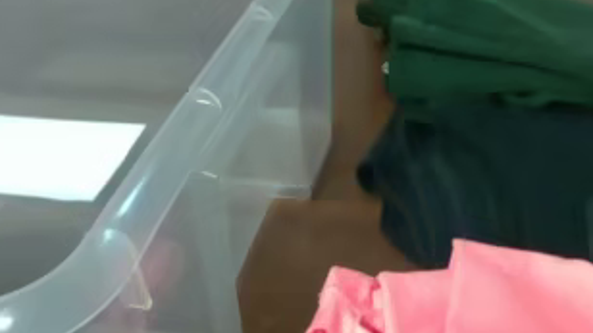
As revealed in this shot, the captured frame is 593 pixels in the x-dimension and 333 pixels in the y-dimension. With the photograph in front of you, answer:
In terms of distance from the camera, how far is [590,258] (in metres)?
0.249

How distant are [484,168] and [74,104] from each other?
0.269m

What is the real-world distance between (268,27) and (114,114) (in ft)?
0.654

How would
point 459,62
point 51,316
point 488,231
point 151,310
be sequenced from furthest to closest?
point 459,62
point 488,231
point 151,310
point 51,316

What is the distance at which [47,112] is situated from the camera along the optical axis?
1.386 ft

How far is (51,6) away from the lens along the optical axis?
1.329ft

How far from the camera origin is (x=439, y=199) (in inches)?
11.69

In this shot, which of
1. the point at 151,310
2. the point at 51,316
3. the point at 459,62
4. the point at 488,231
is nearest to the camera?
the point at 51,316

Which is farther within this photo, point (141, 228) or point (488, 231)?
point (488, 231)

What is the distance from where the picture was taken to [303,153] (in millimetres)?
329

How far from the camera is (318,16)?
307 millimetres

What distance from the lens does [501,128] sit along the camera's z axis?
12.65 inches

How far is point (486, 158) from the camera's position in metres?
0.305

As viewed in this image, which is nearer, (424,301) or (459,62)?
(424,301)

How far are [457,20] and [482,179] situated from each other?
142 mm

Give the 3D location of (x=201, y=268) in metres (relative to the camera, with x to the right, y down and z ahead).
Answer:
(-0.033, 0.037, 0.225)

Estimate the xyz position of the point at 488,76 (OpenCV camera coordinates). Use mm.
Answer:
(112, -53, 360)

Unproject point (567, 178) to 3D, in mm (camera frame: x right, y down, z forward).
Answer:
(129, 5, 285)

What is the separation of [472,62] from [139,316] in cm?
25.7

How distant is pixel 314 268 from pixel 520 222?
101 millimetres

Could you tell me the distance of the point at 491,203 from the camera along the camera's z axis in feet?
0.929

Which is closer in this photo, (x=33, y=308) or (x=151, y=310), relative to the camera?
(x=33, y=308)

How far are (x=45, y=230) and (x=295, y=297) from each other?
13.7 cm
